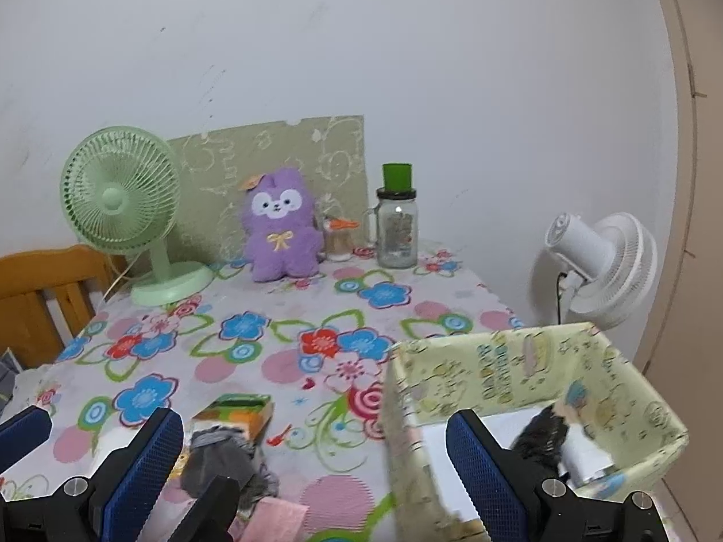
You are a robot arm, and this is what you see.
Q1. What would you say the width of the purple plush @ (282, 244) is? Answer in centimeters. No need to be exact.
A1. 13 centimeters or so.

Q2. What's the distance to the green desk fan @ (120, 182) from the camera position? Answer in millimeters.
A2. Estimated at 448 millimeters.

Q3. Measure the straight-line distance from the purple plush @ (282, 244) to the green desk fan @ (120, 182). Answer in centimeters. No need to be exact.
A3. Somewhere around 30 centimeters.

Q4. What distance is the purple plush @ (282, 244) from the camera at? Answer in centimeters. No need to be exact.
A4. About 61 centimeters.

